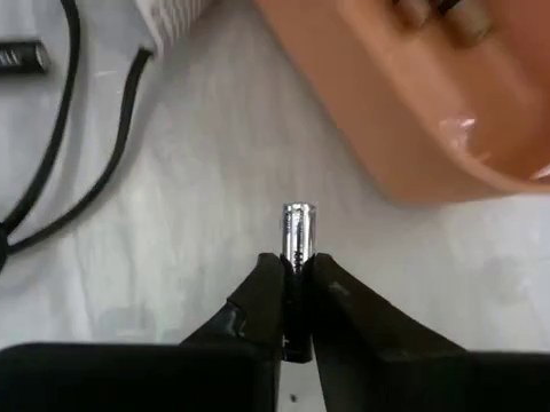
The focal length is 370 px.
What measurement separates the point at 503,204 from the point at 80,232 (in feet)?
0.567

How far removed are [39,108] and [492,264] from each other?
0.191m

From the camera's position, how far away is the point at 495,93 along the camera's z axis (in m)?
0.154

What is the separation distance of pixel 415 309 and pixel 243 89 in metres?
0.113

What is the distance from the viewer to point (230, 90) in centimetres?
15.6

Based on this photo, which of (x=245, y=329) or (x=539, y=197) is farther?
(x=539, y=197)

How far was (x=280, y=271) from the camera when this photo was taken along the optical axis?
0.091m

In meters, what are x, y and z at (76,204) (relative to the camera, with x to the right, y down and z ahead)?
(-0.074, -0.001, 0.132)

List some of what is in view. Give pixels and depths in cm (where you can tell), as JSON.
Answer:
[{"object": "thin silvery battery", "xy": [297, 229], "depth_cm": 9.9}, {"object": "orange tray", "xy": [429, 103]}]

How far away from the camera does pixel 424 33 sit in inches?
6.21

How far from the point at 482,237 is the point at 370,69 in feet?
0.304

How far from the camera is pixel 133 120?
0.148m

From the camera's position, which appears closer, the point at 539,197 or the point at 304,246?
the point at 304,246

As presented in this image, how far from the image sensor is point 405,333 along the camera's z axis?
6.3 cm

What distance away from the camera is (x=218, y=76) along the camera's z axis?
0.157m

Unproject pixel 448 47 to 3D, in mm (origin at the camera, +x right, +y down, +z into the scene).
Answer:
(71, -65, 158)

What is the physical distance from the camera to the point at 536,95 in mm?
154
